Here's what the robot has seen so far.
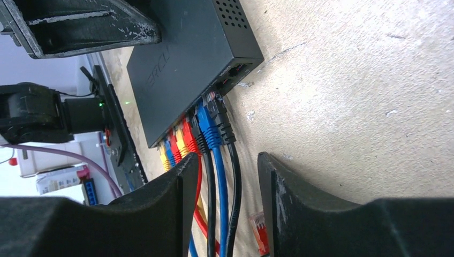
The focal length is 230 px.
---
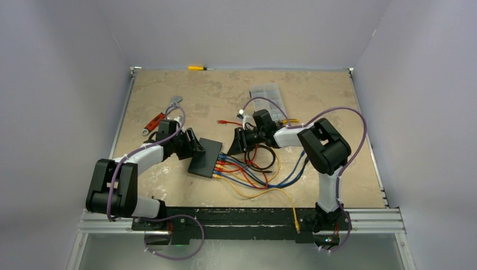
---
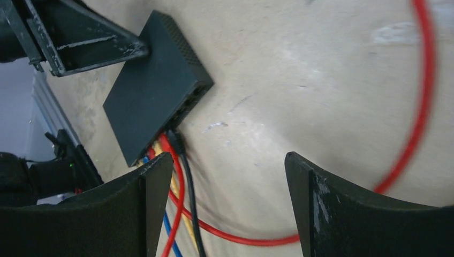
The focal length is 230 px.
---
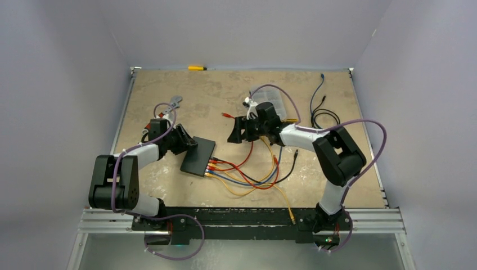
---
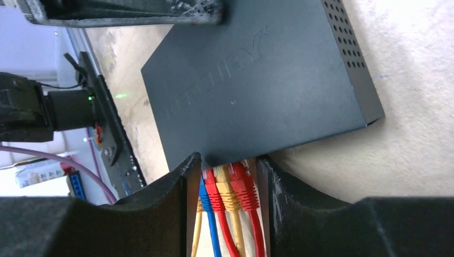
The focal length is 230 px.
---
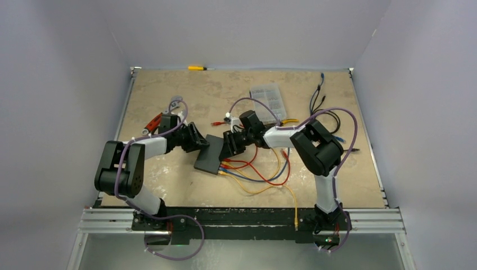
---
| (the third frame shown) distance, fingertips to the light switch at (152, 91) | 0.149 meters |
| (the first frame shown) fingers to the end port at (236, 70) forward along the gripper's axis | 0.044 meters |
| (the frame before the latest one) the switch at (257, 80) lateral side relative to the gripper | right |
